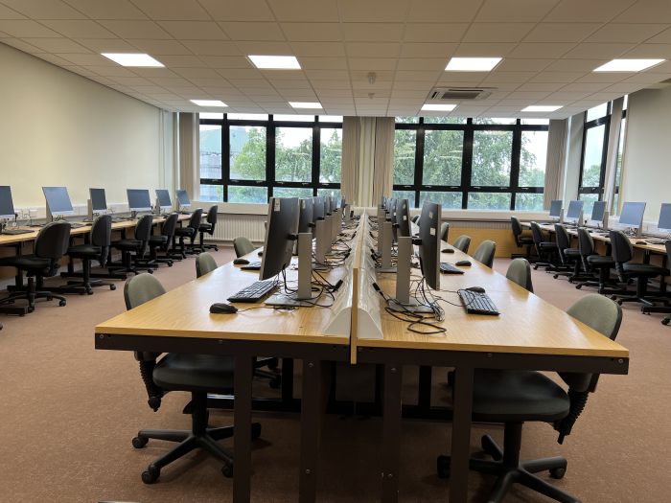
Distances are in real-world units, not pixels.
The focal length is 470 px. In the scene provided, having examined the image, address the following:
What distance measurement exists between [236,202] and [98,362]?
7.21 meters

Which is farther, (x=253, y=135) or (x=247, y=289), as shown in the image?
(x=253, y=135)

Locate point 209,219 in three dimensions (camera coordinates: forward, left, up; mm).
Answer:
(9188, 2489, 625)

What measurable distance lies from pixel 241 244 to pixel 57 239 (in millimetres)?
2096

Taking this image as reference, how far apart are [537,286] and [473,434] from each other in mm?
4718

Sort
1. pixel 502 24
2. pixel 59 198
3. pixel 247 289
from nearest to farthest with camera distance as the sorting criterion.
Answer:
1. pixel 247 289
2. pixel 502 24
3. pixel 59 198

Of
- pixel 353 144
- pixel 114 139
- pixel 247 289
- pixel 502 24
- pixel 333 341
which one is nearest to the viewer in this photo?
pixel 333 341

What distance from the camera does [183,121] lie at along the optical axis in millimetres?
9906

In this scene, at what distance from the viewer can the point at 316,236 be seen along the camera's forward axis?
2.76 metres

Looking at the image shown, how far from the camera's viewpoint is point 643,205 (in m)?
6.23

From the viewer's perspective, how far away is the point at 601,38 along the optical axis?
4.59 m

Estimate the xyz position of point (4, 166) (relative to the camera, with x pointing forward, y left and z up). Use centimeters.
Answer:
(543, 387, 100)

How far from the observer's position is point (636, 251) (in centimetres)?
669

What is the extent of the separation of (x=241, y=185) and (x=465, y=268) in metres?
7.71

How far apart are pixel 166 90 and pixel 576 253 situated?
6846 mm

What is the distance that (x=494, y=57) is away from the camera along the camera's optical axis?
529 centimetres

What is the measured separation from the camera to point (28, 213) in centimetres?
570

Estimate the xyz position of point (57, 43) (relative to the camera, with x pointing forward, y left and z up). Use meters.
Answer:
(5.22, 3.12, 2.33)

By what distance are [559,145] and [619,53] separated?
4.86m

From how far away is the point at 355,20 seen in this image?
14.0 ft

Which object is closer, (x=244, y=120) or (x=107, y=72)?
(x=107, y=72)

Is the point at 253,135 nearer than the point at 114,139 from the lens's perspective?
No

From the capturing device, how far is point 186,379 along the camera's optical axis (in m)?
1.86
